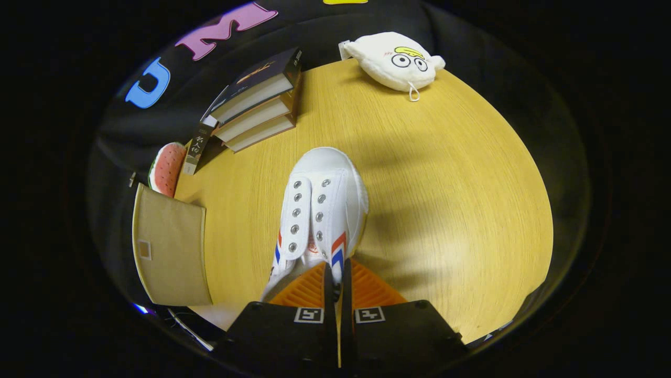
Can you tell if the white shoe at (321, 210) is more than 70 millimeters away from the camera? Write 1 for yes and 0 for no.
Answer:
1
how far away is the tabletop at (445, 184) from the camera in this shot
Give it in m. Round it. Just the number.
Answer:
0.17
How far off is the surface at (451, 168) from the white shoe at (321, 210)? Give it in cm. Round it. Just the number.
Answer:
16
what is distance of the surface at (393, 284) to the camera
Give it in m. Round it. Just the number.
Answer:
0.16
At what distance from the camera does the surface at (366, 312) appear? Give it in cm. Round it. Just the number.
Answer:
6
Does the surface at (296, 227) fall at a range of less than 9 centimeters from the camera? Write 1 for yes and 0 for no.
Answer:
0
